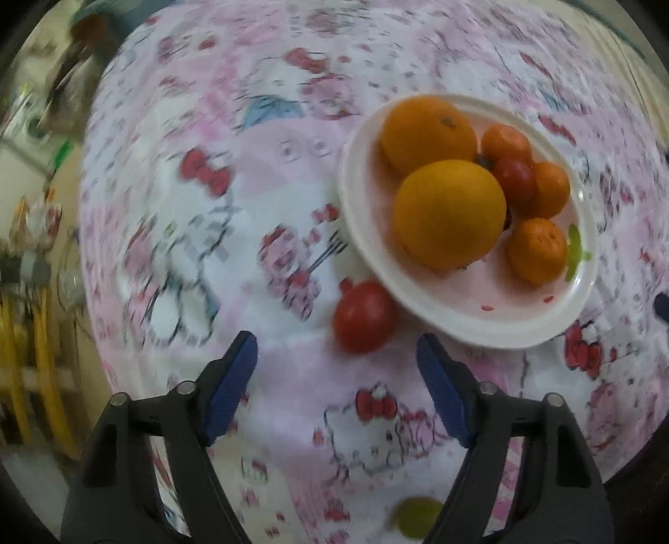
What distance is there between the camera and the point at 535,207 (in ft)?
0.430

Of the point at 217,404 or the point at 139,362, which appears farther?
the point at 139,362

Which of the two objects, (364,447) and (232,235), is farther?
(232,235)

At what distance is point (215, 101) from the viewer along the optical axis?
0.175 meters

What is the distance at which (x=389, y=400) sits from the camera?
0.419 feet

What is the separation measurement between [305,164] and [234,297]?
94 millimetres

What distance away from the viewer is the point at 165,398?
62 millimetres

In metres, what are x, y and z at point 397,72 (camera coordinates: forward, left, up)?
(0.180, -0.056, 0.178)

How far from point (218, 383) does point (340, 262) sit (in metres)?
0.095

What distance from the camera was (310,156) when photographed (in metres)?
0.158

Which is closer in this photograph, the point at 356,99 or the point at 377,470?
the point at 377,470

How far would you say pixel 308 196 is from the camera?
0.501 ft

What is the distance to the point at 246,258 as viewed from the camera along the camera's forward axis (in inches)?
5.59

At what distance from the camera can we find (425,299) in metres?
0.122

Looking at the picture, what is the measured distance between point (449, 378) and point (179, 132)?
23.4 cm

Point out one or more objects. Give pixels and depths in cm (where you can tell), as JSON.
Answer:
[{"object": "green fruit", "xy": [414, 517]}, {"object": "white plate", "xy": [460, 331], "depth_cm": 11.1}, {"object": "loose red tomato", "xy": [364, 316], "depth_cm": 12.1}]

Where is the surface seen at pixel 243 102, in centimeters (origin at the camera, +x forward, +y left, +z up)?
(17.6, 7.8, 14.1)

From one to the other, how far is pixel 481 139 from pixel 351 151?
10.2cm
